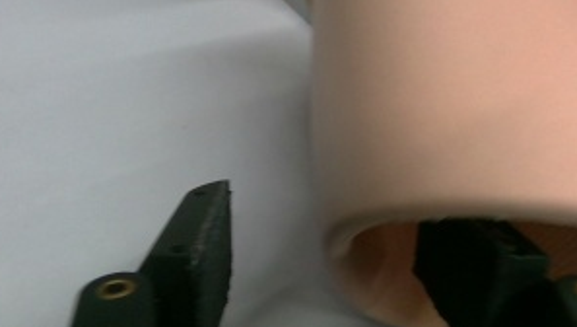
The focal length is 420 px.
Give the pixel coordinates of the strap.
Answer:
[500,98]

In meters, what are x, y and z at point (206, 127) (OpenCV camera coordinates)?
(-0.032, -0.014, 0.165)

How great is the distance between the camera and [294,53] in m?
0.207

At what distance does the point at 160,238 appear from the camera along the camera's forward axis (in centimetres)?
7.5

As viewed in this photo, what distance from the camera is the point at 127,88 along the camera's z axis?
171 millimetres

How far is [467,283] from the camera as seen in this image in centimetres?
7.6

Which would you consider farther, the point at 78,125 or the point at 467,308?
the point at 78,125

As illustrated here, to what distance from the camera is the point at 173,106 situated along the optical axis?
0.169 metres

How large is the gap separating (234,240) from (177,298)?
2.54 inches

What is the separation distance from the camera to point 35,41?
0.594 ft

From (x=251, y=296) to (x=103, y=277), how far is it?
0.061 metres

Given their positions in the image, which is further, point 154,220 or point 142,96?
point 142,96

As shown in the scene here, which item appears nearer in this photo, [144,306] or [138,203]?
[144,306]

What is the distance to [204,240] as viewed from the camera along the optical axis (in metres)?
0.075

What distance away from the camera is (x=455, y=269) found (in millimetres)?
80

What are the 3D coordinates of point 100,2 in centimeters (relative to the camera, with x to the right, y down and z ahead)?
(-9.2, -7.8, 20.9)

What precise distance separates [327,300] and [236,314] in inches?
1.09
